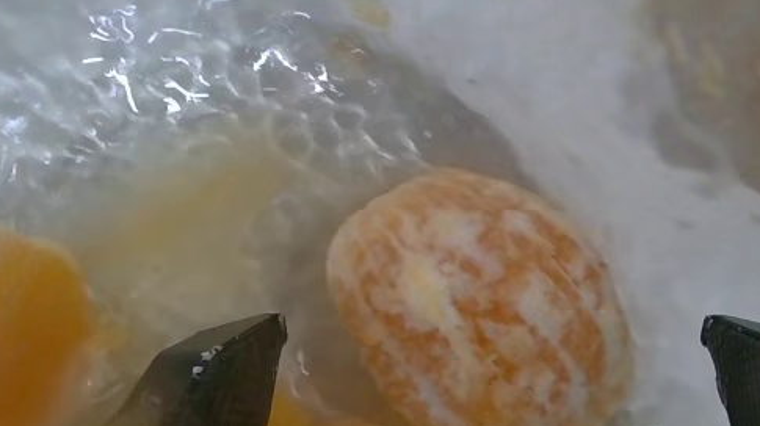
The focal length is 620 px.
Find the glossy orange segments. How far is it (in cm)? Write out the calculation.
Location: (478, 320)
Edge pixels: (377, 380), (601, 258)
Apparent span = √((601 - 377)² + (380 - 258)²) = 255 px
Real span ≈ 4.4 cm
Depth = focal length × real span / apparent span = 620 × 4.4 / 255 = 10.7 cm
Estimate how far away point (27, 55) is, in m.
0.111
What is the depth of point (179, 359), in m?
0.077
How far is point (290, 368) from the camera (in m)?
0.110
